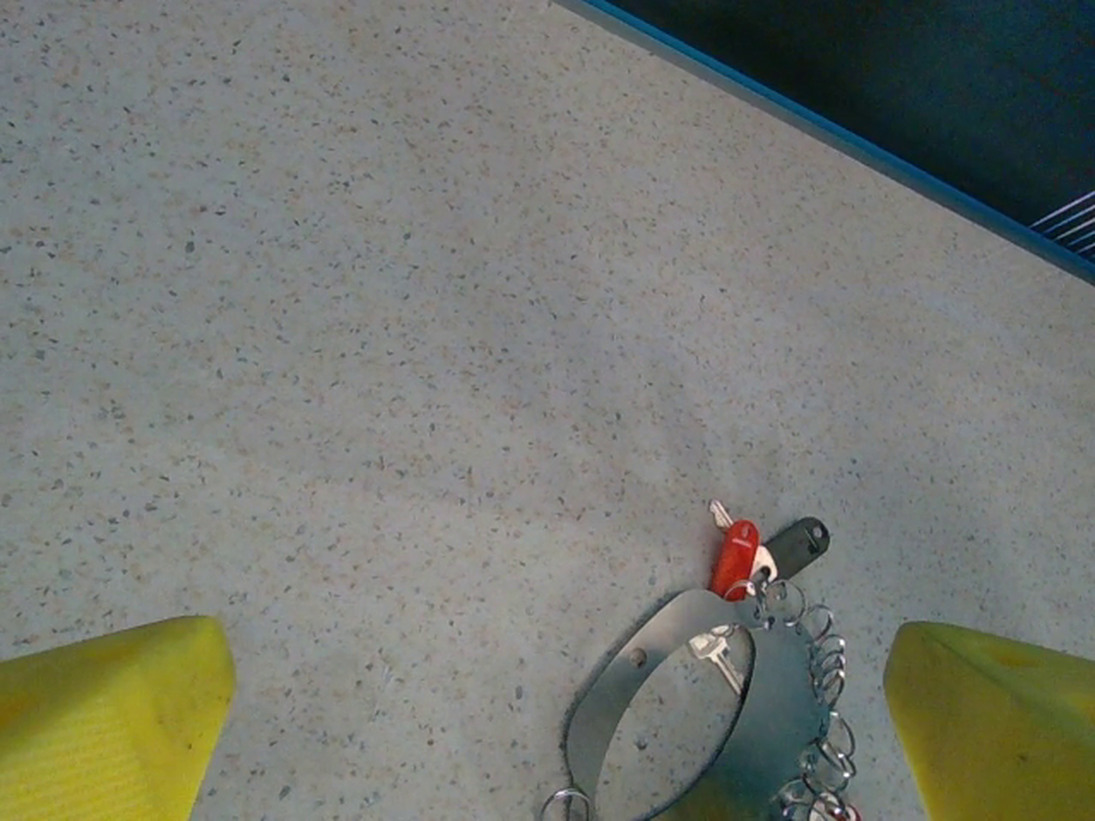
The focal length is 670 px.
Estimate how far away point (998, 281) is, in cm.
55.4
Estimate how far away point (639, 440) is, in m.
0.347
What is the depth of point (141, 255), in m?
0.269
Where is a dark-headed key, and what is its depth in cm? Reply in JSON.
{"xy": [798, 541], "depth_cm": 36.7}
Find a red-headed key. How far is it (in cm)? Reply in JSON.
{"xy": [736, 555], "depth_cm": 34.2}
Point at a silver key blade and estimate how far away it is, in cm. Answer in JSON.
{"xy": [721, 652], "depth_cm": 33.0}
